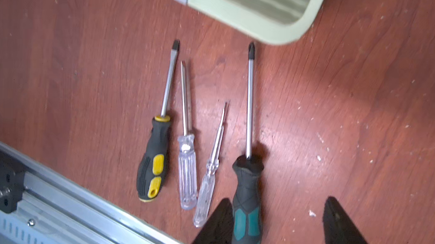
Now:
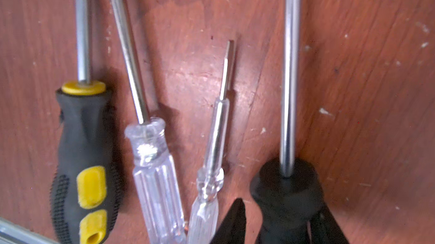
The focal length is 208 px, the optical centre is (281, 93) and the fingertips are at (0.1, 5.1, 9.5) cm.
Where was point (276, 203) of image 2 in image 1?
[244, 168]
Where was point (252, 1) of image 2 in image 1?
[235, 88]
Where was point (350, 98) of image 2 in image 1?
[274, 128]
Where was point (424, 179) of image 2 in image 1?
[308, 167]
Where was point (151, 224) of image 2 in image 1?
[182, 186]
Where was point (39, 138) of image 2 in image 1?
[128, 142]
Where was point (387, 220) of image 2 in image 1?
[295, 189]
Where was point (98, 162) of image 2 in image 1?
[162, 152]
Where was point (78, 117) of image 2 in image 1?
[159, 131]
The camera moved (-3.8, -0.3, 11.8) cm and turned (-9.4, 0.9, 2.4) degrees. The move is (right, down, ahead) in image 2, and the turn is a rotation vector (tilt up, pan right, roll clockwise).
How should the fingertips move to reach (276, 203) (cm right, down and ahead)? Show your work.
Same point in image 1: (244, 168)
Lens distortion: small
Corrected for the turn = (244, 168) rotated by (9.4, -0.9, -2.4) degrees = (245, 133)
Shift in y = 133 - 203 = -70 px
Pixels from centre = 133 - 93 = 40 px
Depth = (focal length * move down - pixels from centre * move ahead) / shift = (208 * (-0.3) - 40 * 11.8) / (-70) = (-62.4 - 472) / (-70) = -534.4 / (-70) = 7.6 cm
Right of the camera: about -0.2 cm
Down from the camera: about 3.8 cm
Offset = (right, down, depth) - fingertips = (-0.2, 3.8, 7.6) - (0.1, 5.1, 9.5) = (-0.3, -1.3, -1.9) cm
Would closing now pinch that exact spot? no
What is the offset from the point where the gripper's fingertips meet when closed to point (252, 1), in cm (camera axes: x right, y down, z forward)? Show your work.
Same point in image 1: (235, 88)
Lens distortion: small
Corrected for the turn = (235, 88) rotated by (9.4, -0.9, -2.4) degrees = (230, 55)
Shift in y = 55 - 1 = 54 px
Pixels from centre = 55 - 93 = -38 px
Depth = (focal length * move down - pixels from centre * move ahead) / shift = (208 * (-0.3) - (-38) * 11.8) / 54 = (-62.4 - (-448.4)) / 54 = 386 / 54 = 7.1 cm
Right of the camera: about -1.0 cm
Down from the camera: about -3.0 cm
Offset = (right, down, depth) - fingertips = (-1.0, -3.0, 7.1) - (0.1, 5.1, 9.5) = (-1.1, -8.1, -2.4) cm
Would closing now pinch that exact spot? no
